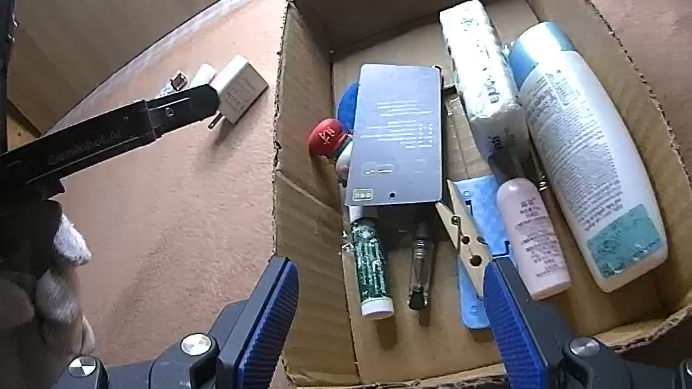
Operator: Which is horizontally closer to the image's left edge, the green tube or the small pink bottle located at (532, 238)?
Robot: the green tube
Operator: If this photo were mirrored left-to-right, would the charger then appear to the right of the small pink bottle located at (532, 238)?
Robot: yes
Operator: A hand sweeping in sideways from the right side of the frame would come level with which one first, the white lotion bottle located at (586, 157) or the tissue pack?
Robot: the white lotion bottle
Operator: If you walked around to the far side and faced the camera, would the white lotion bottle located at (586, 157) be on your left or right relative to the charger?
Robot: left
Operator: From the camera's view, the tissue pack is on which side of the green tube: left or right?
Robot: right
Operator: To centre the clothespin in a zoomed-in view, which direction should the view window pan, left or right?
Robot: right
